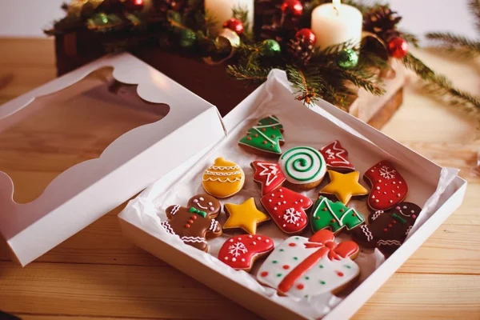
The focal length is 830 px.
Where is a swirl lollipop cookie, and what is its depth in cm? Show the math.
Pixel: (303, 167)
Opposite edges: (282, 155), (322, 178)
Apparent span = √((322 − 282)² + (178 − 155)²) = 46 px
Actual span ≈ 4.9 cm
Distance from the camera = focal length × actual span ÷ apparent span = 830 × 4.9 ÷ 46 = 88.4 cm
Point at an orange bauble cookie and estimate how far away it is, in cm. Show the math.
Pixel: (223, 178)
Opposite edges: (202, 184), (244, 174)
Apparent span = √((244 − 202)² + (184 − 174)²) = 43 px
Actual span ≈ 4.5 cm
Distance from the camera = focal length × actual span ÷ apparent span = 830 × 4.5 ÷ 43 = 86.9 cm
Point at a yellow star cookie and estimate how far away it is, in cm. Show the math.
Pixel: (344, 186)
Opposite edges: (322, 189), (367, 190)
Apparent span = √((367 − 322)² + (190 − 189)²) = 45 px
Actual span ≈ 4.7 cm
Distance from the camera = focal length × actual span ÷ apparent span = 830 × 4.7 ÷ 45 = 86.7 cm
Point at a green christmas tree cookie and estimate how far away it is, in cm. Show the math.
Pixel: (334, 216)
Opposite edges: (312, 213), (364, 220)
Apparent span = √((364 − 312)² + (220 − 213)²) = 52 px
Actual span ≈ 5.2 cm
Distance from the camera = focal length × actual span ÷ apparent span = 830 × 5.2 ÷ 52 = 83.0 cm
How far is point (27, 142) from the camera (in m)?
0.940
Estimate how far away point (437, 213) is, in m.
0.790
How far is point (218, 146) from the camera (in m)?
0.903
